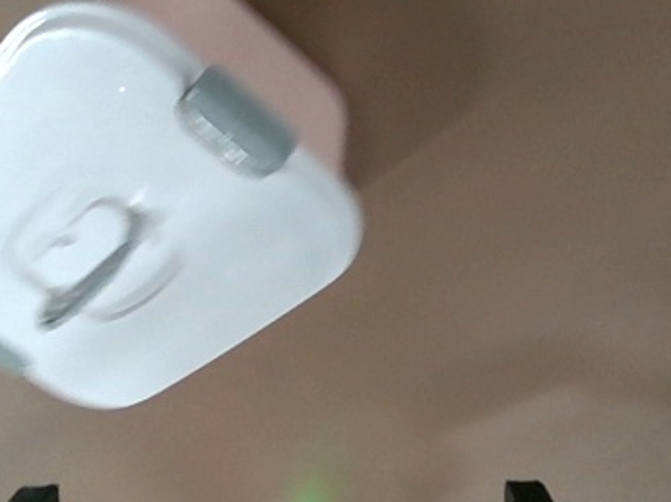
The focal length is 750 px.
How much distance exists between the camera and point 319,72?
0.548 meters

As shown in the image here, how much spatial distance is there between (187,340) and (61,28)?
247 mm

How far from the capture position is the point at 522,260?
0.652 m

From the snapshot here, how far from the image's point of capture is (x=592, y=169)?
0.576m

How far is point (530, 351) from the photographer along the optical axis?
2.388ft

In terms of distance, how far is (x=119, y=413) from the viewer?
36.07 inches

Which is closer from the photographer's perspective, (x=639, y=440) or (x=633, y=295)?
(x=633, y=295)

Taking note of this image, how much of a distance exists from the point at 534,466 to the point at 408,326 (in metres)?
0.263

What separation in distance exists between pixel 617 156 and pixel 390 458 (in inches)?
18.89

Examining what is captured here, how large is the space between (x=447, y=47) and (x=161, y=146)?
8.69 inches

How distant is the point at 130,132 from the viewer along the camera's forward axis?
419 mm

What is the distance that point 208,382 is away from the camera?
84.3 cm

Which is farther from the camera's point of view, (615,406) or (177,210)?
(615,406)

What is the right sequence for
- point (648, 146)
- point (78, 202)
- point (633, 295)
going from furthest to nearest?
1. point (633, 295)
2. point (648, 146)
3. point (78, 202)

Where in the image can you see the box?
(127, 202)

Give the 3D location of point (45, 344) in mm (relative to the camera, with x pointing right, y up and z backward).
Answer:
(-221, -71, -572)

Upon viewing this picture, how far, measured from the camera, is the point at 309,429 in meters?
0.878

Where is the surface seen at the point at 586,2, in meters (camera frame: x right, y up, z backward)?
(0.165, 0.164, -0.488)
